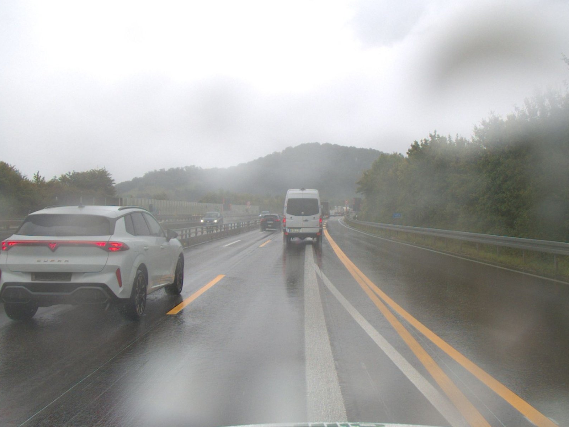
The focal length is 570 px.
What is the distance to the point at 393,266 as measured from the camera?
120 ft

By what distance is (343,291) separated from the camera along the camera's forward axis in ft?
36.3

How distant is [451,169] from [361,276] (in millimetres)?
26011

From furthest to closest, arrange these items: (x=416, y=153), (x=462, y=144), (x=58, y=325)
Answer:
(x=416, y=153)
(x=462, y=144)
(x=58, y=325)

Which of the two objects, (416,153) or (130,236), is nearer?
(130,236)

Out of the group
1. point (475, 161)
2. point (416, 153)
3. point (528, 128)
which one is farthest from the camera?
point (416, 153)

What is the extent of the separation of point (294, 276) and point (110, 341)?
822 inches

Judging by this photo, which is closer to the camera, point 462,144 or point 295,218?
point 295,218

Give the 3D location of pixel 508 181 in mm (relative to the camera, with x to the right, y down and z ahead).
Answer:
(10592, -1434, 26708)

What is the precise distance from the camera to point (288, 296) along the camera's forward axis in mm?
27784

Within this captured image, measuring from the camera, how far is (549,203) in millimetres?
22691

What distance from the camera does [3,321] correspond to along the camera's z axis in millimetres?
6909

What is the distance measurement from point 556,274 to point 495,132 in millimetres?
15273

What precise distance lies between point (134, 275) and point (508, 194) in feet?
75.8

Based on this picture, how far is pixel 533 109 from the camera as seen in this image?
85.8 feet

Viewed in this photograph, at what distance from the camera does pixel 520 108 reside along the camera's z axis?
91.1ft

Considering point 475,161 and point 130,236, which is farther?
point 475,161

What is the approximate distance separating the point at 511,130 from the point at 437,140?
59.5ft

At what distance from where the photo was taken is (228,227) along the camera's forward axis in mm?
38451

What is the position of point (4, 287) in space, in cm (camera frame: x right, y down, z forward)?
(-335, 84, 703)

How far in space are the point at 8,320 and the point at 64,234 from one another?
114cm

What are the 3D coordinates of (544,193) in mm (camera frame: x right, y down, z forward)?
(10727, -800, 23245)

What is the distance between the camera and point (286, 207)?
28.0m
